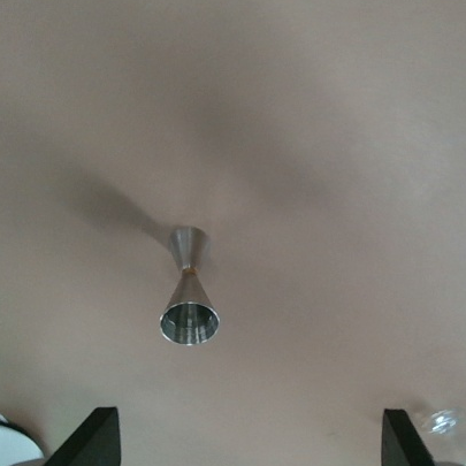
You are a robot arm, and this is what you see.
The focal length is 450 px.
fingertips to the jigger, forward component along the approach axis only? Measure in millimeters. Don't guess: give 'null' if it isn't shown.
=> About 190 millimetres.
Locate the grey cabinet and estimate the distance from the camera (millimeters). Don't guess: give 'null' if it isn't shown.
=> null
